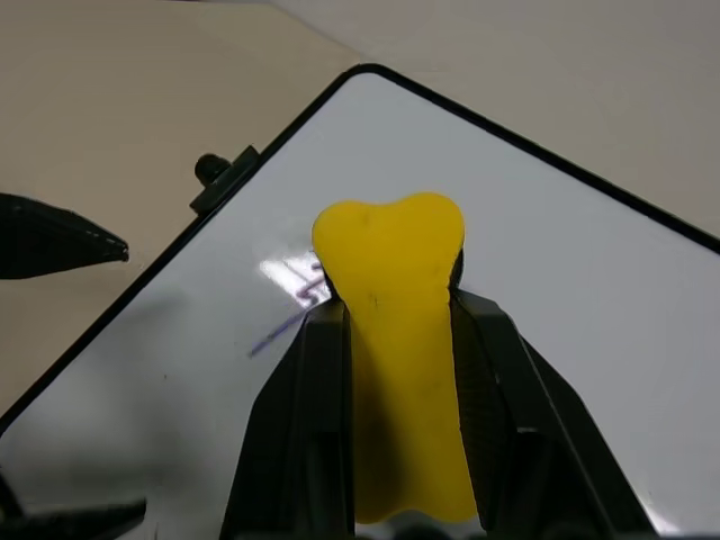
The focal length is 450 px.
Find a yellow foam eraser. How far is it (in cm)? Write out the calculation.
Position in the image: (388, 255)
Edges: (386, 205), (400, 510)
Apparent size = √((400 − 386)² + (510 − 205)²) = 305 px
True size ≈ 6.7 cm
Distance from the camera = focal length × true size ÷ apparent size = 450 × 6.7 ÷ 305 = 9.9 cm
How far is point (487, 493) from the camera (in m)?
0.071
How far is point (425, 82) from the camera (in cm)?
17.8
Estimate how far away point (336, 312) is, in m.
0.090
